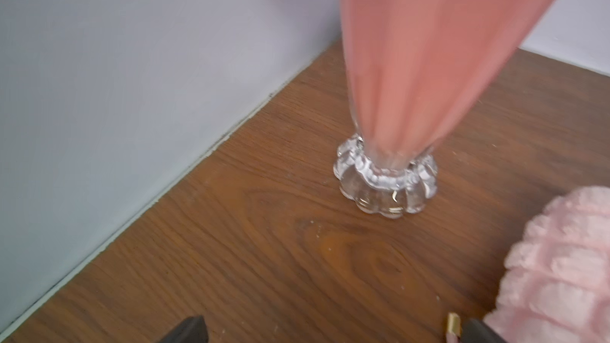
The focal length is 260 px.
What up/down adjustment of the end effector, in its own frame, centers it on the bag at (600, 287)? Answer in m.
down: 0.02 m
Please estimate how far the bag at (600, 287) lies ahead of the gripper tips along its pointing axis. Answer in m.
0.03 m
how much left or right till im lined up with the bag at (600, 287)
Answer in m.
right: 0.14 m
